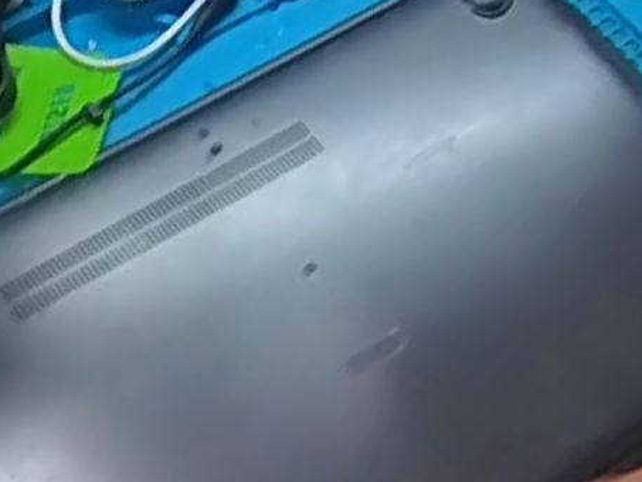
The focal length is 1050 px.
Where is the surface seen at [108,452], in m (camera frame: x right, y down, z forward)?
(-0.079, 0.078, 0.382)

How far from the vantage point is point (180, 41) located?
1.609 ft

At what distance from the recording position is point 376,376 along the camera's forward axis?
15.50 inches

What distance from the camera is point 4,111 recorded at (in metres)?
0.467

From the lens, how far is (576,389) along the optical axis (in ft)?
1.298

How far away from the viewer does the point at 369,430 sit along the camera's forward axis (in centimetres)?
38.6

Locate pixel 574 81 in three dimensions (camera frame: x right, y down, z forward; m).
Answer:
(0.113, -0.070, 0.483)

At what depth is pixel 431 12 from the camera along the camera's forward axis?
491 mm

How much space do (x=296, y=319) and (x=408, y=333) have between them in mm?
44

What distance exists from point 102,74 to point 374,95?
4.77 inches

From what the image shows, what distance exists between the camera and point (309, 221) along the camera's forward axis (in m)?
0.434

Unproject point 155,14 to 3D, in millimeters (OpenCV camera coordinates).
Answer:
(-78, -104, 507)

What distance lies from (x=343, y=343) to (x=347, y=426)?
0.106 feet

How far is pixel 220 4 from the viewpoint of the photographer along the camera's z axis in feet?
1.643

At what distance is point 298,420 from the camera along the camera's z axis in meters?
0.388
